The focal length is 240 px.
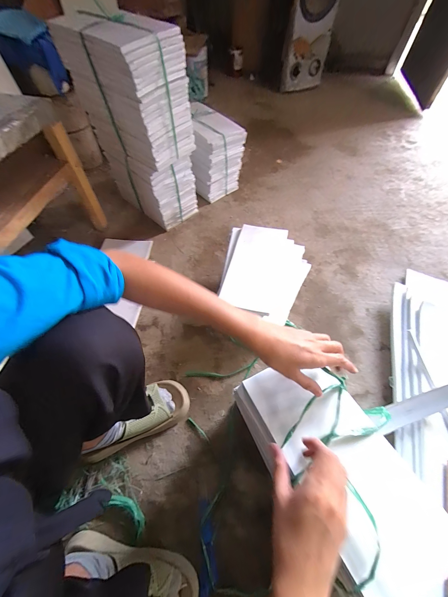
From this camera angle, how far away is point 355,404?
360mm

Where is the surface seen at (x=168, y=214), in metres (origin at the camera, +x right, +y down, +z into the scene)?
(-0.194, -0.290, 0.824)

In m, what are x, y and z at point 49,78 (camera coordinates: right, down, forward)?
(-0.615, -0.776, 0.840)

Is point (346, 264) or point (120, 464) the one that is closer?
point (120, 464)

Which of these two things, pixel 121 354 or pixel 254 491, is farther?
pixel 254 491

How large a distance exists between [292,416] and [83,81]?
3.004 ft

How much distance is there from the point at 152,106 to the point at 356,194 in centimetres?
86.9

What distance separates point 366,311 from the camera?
71.3cm

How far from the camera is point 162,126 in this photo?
61.3cm

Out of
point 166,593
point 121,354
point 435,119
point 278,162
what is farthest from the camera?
point 435,119

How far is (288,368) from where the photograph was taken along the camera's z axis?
305mm

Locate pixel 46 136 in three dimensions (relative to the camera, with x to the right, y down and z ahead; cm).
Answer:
(-45.8, -41.9, 61.6)

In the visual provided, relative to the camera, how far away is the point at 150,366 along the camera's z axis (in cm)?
61.9

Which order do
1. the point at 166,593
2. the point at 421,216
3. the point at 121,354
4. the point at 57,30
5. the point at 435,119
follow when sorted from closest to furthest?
the point at 121,354 → the point at 166,593 → the point at 57,30 → the point at 421,216 → the point at 435,119

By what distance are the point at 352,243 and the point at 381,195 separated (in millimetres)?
355

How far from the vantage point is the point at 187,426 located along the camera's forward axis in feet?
1.787

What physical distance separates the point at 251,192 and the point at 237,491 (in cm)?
101.4

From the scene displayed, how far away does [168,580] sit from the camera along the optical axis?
390 millimetres

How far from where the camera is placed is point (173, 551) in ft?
1.414

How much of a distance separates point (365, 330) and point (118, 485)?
0.713 metres

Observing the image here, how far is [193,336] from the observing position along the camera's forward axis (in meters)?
0.656

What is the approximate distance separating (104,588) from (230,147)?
108.4 cm

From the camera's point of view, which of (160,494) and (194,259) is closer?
(160,494)
